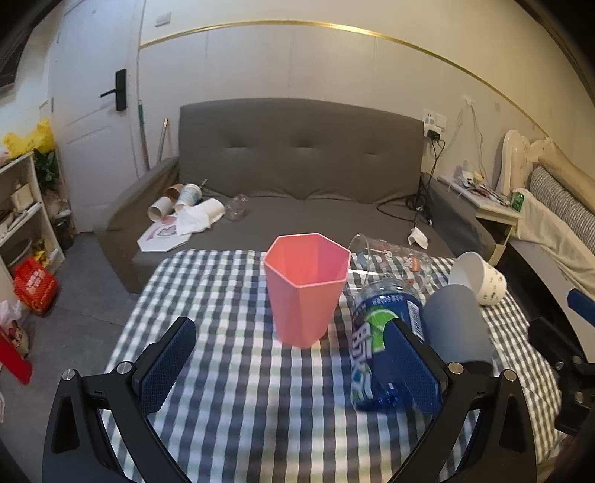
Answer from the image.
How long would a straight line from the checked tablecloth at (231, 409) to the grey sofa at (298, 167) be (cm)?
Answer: 93.9
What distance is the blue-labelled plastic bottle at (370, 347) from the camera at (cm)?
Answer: 15.3
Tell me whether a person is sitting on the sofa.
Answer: No, nobody is.
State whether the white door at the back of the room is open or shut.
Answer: The white door is shut.
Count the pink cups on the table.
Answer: There is one pink cup on the table.
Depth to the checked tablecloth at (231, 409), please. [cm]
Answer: 15.4
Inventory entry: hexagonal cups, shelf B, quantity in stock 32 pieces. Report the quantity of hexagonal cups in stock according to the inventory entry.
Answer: 32 pieces
